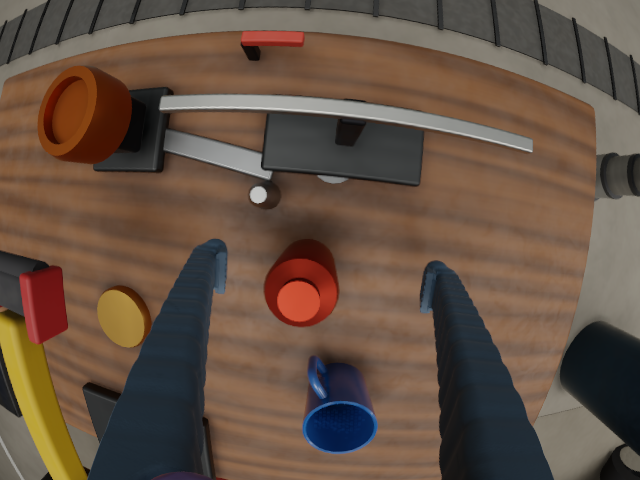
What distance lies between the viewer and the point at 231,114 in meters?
0.374

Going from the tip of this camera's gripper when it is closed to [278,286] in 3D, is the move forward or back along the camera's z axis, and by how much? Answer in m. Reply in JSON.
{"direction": "back", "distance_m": 0.029}

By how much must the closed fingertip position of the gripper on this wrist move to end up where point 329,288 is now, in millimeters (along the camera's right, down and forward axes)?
(3, 11, -26)

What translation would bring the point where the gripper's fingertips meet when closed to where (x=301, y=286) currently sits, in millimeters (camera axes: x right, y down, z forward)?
(-20, 6, -45)

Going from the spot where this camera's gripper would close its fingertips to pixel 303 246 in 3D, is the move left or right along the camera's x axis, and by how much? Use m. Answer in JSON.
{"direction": "left", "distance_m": 0.022}

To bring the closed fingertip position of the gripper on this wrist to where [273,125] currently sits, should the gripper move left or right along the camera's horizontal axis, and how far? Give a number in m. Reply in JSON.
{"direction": "left", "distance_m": 0.062}

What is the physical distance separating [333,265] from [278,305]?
3.31 inches

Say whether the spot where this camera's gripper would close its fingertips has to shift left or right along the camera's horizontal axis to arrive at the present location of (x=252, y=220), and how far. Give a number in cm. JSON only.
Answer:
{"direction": "left", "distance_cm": 9.2}

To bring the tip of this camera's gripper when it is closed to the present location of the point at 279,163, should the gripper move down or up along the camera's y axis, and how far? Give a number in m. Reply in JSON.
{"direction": "up", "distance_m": 0.125}

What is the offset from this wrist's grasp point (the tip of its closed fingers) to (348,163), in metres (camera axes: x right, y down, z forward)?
(0.029, -0.124, 0.063)

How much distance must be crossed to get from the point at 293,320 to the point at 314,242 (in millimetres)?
130

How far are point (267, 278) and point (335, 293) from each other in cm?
6.3

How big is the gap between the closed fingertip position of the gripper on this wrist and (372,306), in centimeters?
13.4

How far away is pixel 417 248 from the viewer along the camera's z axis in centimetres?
39.4

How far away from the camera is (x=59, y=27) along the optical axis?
106.5 cm

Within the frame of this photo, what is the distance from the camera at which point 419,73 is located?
1.194ft

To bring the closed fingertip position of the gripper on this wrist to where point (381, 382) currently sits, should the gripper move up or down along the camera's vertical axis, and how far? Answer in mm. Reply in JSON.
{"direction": "down", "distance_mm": 178}

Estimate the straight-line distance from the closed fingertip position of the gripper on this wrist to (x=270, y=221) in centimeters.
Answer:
12.6

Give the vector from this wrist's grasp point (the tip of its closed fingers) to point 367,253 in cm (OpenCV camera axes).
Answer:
(5.6, -1.5, 9.4)

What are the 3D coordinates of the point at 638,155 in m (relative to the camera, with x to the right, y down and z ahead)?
(0.879, -0.233, 0.509)
